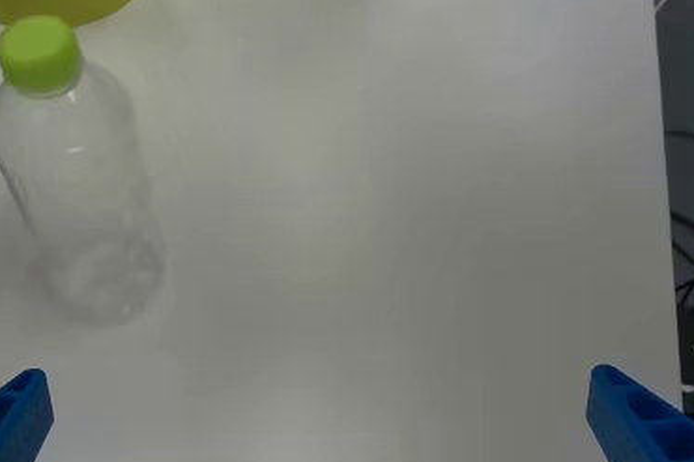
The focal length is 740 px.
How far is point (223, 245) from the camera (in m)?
0.479
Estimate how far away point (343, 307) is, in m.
0.460
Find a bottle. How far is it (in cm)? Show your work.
Pixel: (77, 186)
Endpoints: (12, 196), (136, 144)
Size in pixels = sqrt((136 - 12)^2 + (196 - 144)^2) = 134 px
Actual size ≈ 6.0 cm
Distance = focal length * actual size / size in pixels = 740 * 6.0 / 134 = 33.1 cm
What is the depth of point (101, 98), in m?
0.319
